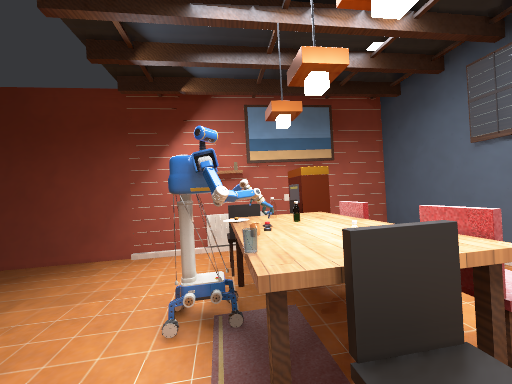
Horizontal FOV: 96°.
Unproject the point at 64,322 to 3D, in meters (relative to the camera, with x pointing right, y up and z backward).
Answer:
(-1.668, -1.137, -2.022)

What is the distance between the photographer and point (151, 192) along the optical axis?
414.7 centimetres

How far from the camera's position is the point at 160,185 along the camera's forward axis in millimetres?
4172

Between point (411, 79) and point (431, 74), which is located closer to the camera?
point (431, 74)

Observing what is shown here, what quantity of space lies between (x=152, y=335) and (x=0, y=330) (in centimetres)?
137.6

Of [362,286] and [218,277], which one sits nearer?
[362,286]

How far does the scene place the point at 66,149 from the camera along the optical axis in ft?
12.932

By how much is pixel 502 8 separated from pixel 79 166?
20.347ft

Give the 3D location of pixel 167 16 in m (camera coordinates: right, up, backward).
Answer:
(-0.824, 1.633, -2.160)

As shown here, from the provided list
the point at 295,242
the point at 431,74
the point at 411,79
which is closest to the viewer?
the point at 295,242

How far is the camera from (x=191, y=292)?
6.034 ft

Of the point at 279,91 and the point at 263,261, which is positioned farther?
the point at 279,91

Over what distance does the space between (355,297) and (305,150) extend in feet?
13.159

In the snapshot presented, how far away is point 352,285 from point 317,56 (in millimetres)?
1270

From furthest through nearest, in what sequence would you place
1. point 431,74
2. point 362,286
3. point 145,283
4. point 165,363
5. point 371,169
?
1. point 371,169
2. point 431,74
3. point 145,283
4. point 165,363
5. point 362,286

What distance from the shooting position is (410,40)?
10.307 ft

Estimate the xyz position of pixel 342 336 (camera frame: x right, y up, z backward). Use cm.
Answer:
(60.5, -101.0, -162.3)

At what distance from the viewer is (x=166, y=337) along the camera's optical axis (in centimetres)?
170.0

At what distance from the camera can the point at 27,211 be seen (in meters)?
3.839

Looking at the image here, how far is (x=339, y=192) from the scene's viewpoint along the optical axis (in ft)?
15.461

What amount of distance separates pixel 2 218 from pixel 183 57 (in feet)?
12.974

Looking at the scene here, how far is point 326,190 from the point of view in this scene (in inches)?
113.87

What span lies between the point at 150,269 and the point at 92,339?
1.682 m
